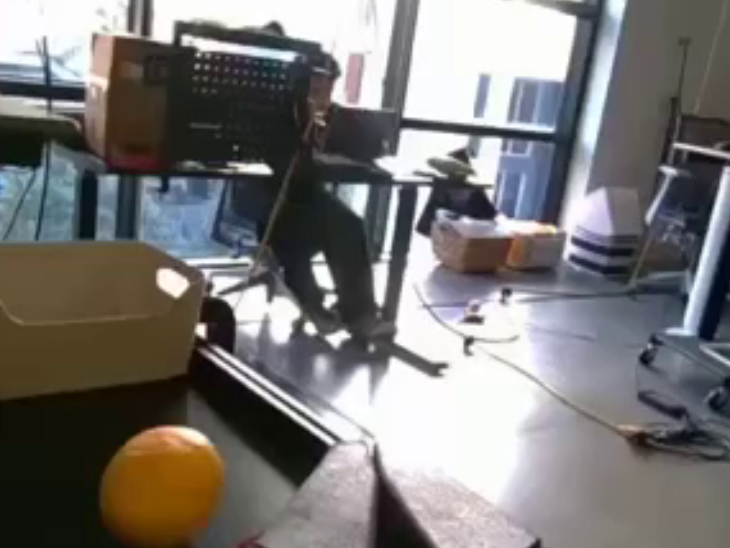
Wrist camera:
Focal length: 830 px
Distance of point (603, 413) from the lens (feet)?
10.0
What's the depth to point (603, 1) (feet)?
16.6
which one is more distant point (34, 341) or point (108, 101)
point (108, 101)
